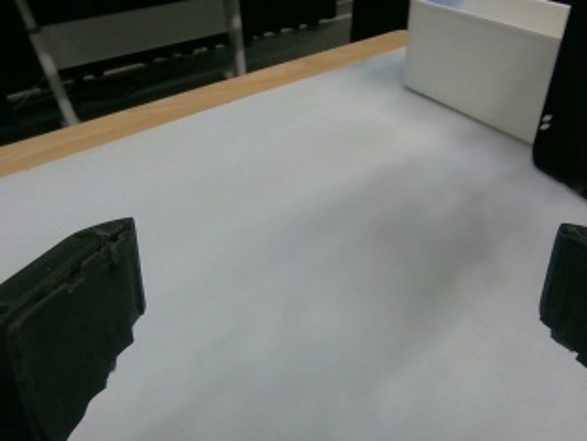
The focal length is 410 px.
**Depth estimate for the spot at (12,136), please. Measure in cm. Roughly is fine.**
156 centimeters

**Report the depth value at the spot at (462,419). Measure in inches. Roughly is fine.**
7 inches

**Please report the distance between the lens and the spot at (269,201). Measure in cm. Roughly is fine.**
32 centimeters

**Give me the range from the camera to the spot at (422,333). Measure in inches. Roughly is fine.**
9 inches

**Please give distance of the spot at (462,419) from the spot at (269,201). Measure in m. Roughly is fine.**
0.19 meters

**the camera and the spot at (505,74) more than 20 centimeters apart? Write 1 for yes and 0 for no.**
1

